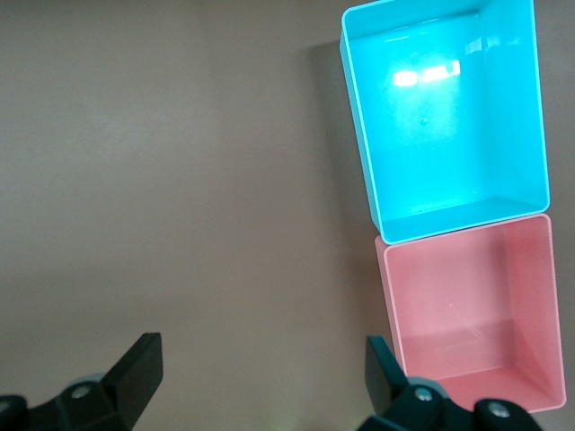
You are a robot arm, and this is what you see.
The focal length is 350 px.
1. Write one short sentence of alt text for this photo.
A robot gripper above a plain surface with a blue bin and a pink bin at the right.
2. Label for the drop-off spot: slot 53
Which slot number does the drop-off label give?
Slot 53
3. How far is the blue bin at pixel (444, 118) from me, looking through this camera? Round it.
57 cm
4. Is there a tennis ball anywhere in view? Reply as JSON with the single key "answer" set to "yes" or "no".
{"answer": "no"}
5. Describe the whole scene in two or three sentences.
Two empty plastic bins, one bright blue and one pink, sit end to end on the right side of a plain grey-brown surface. Two black gripper fingers reach in from the bottom edge of the view. The rest of the surface is bare.
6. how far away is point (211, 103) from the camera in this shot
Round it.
56 cm
